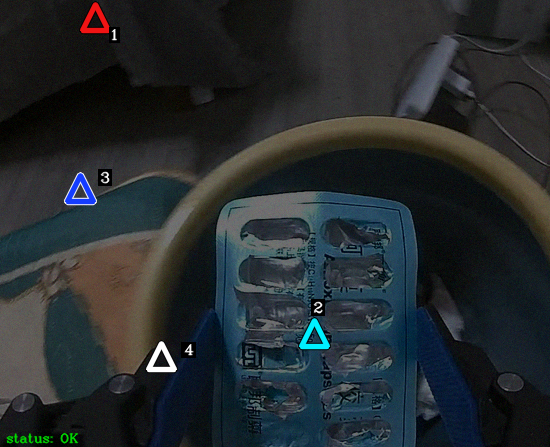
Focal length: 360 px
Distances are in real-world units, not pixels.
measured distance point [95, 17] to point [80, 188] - 322 mm
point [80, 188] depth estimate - 639 mm
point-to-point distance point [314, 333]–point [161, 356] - 47 mm
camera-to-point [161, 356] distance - 90 mm
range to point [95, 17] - 471 mm
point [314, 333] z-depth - 108 mm
